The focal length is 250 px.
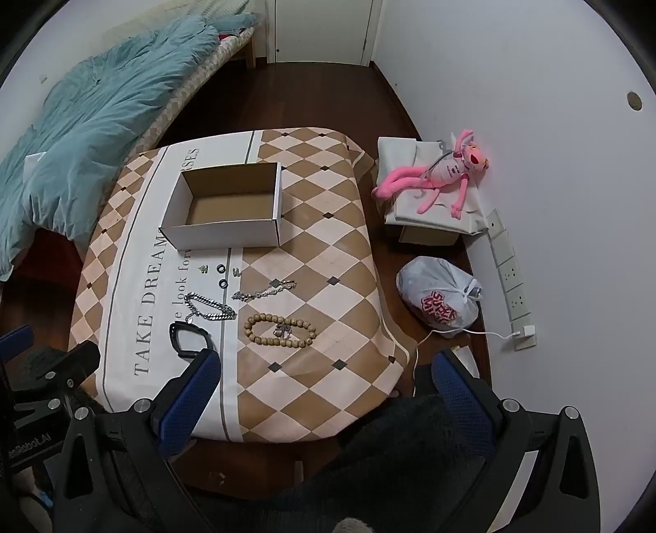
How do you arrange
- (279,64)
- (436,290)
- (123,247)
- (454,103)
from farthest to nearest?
1. (279,64)
2. (454,103)
3. (436,290)
4. (123,247)

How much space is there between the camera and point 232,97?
1.338 m

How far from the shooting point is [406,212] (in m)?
0.746

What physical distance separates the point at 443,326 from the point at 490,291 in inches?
9.04

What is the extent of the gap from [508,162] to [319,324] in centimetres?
73.5

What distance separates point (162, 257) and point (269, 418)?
307 mm

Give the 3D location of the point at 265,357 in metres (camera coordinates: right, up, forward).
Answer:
(-0.081, -0.105, 0.320)

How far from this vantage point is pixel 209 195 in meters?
0.416

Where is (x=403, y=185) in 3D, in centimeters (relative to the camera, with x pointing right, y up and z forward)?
(25.5, 30.9, 77.1)

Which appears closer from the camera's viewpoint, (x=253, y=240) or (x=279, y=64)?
(x=253, y=240)

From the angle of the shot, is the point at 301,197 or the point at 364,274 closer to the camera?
the point at 364,274

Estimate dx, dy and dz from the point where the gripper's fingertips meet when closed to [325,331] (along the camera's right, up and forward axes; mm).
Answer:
(-2, -34, 204)

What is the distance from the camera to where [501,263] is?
65.9 cm

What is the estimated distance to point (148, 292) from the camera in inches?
13.31

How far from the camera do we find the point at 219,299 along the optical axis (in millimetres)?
347

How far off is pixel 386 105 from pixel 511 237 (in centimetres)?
134.5

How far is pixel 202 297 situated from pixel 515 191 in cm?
82.1

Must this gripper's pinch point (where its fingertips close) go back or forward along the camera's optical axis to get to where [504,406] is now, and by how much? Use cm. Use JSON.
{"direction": "back", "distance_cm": 6.8}

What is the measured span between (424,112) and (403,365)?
4.147 feet

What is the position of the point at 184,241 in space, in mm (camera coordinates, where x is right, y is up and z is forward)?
(-220, 58, 348)

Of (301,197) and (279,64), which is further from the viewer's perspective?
(279,64)

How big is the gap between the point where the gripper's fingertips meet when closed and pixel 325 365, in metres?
0.199

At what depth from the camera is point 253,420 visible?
11.33 inches

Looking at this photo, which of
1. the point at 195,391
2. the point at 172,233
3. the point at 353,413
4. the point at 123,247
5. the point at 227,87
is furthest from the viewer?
the point at 227,87

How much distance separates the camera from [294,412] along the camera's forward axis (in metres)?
0.294

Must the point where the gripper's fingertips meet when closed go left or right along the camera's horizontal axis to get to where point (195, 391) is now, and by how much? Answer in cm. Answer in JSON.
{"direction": "left", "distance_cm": 5.3}

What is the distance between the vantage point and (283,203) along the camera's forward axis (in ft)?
1.386
